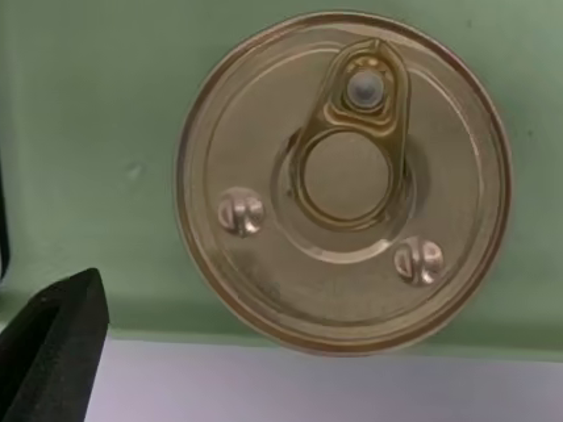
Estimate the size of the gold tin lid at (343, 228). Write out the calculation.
Real span ≈ 6.4 cm
Edge pixels: (343, 13), (343, 354)
Span in the image = 354 − 13 = 341 px
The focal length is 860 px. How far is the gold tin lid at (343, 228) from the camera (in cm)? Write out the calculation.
Depth = focal length × real span ÷ span in the image = 860 × 6.4 ÷ 341 = 16.1 cm
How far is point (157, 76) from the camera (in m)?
0.20
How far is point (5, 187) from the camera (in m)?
0.21
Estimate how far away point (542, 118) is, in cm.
18.8
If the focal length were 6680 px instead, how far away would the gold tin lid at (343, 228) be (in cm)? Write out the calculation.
Depth = focal length × real span ÷ span in the image = 6680 × 6.4 ÷ 341 = 125.4 cm
